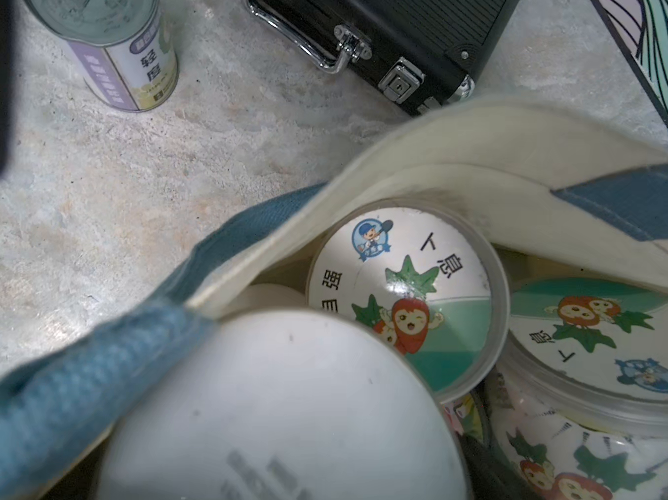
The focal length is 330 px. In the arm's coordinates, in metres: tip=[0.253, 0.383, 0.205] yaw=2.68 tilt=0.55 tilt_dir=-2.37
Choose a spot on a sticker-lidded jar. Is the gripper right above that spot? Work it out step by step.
Sticker-lidded jar: pixel (617, 381)
Spot straight below the gripper: (249, 341)
Error right in the image ~ 0.125 m
Error up in the image ~ 0.013 m, after correcting for the viewing angle (in raw pixels, the point is below the landing spot)
Image right, in the arm's axes = (cos(yaw), sin(yaw)) = (cos(2.68), sin(2.68)) = (-0.895, 0.445)
Image up, in the arm's axes = (-sin(yaw), cos(yaw)) = (-0.445, -0.895)
Move = error right * image right + error up * image up = 0.125 * (-0.895, 0.445) + 0.013 * (-0.445, -0.895) = (-0.118, 0.044) m
Target = tip + move = (0.253, 0.383) + (-0.118, 0.044) = (0.135, 0.427) m
Length of the move = sqrt((-0.118)**2 + 0.044**2) = 0.126 m
Lined up (within 0.02 m)? 0.126 >= 0.02, so no
